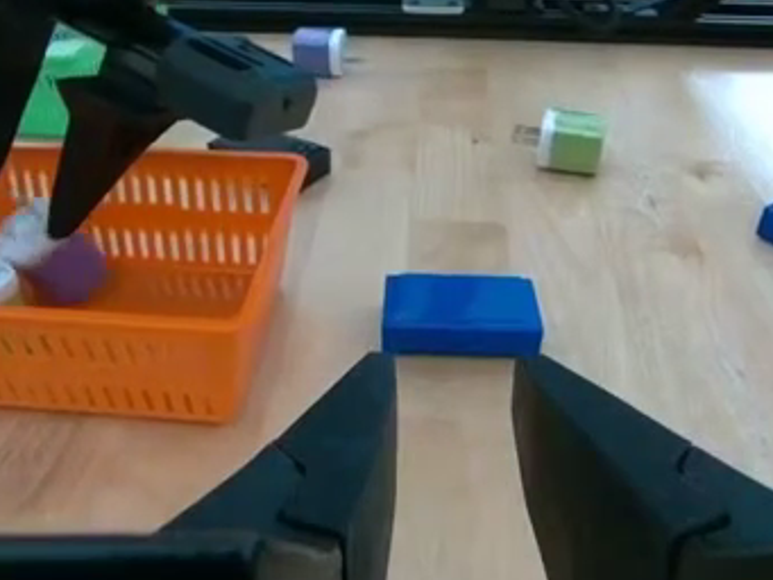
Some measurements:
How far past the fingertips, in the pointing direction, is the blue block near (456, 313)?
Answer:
I'd say 165mm.
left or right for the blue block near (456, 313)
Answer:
From what I can see, right.
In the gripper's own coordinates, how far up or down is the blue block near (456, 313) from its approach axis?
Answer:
You'd move 65mm down.
